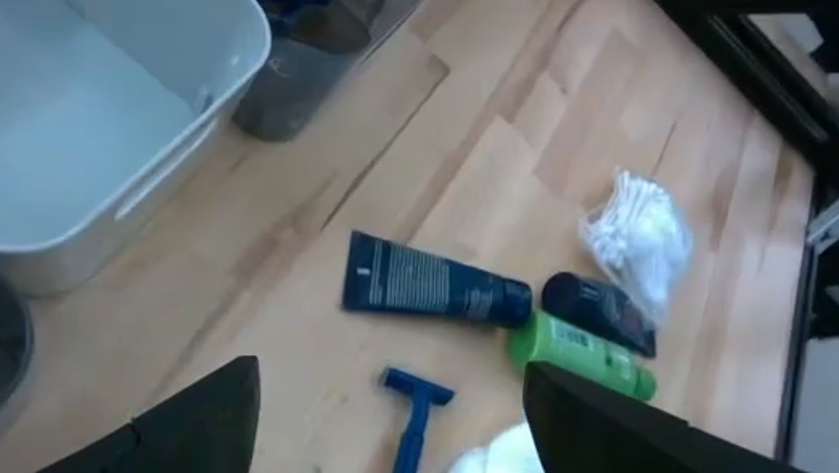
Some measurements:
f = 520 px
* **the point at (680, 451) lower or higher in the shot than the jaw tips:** lower
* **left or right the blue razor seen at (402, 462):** right
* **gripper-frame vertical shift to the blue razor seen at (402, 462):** down: 4.2 inches
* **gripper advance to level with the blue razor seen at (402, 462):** 4.3 inches
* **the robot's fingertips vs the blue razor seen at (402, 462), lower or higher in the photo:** higher
